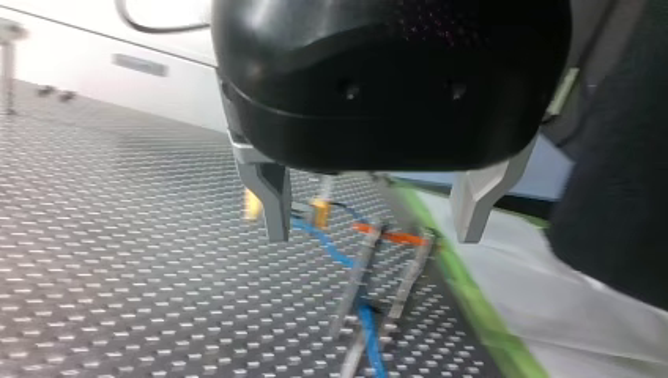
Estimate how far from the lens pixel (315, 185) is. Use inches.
Roughly 28.2 in.

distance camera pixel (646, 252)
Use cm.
Looks like 73.8 cm.

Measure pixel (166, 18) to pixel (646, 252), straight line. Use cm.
~109.0 cm

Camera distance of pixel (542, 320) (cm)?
About 54.6 cm from the camera.

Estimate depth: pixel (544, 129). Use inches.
Approximately 52.5 in.

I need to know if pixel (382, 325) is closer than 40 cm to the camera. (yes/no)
Yes.

